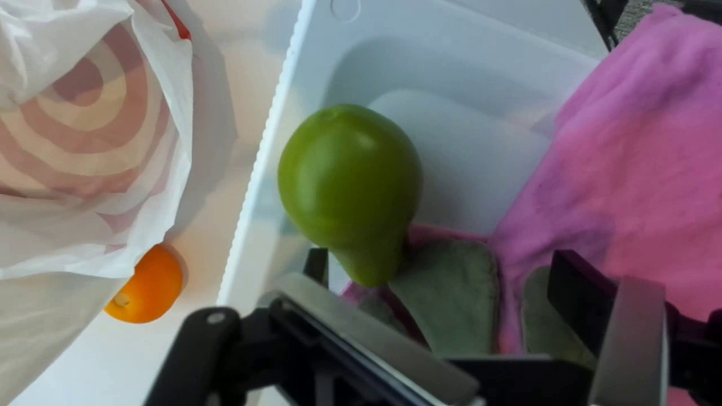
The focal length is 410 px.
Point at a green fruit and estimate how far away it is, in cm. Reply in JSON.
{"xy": [350, 165], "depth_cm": 17.2}
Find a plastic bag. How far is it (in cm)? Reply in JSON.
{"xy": [96, 79], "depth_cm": 36.7}
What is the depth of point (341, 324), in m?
0.094
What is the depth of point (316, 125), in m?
0.179
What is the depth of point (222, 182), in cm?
40.6
